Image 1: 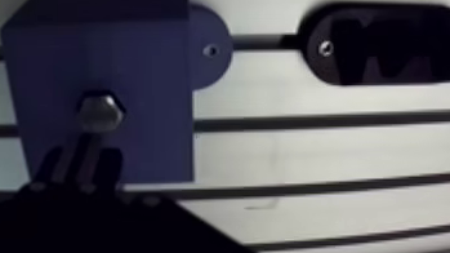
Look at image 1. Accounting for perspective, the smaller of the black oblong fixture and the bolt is the bolt.
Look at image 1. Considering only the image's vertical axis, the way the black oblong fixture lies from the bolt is up.
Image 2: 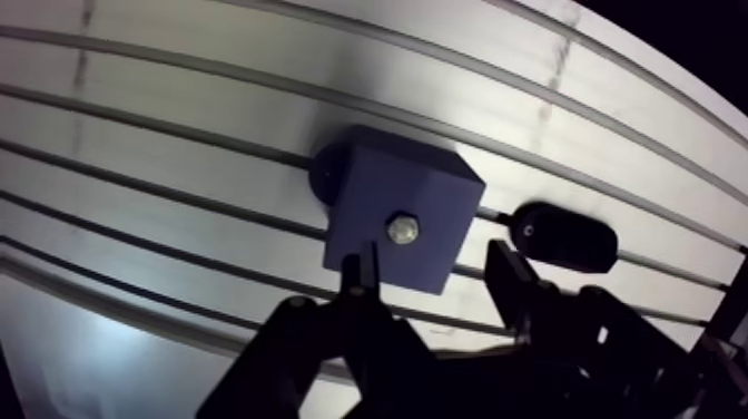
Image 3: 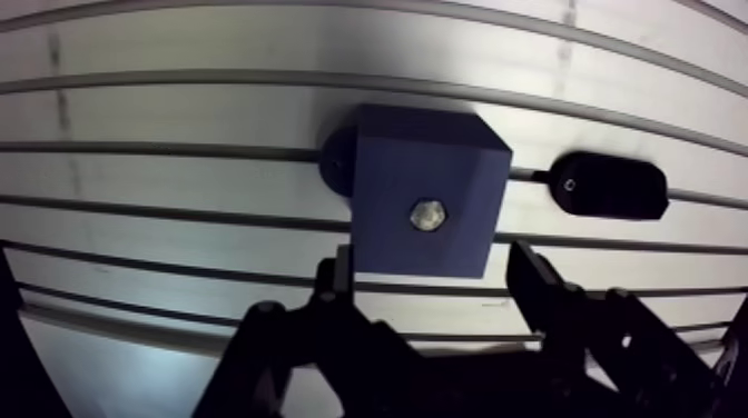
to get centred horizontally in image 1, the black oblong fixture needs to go left.
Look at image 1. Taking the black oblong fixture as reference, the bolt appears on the left side in the photo.
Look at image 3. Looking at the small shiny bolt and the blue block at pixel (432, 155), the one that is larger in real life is the blue block.
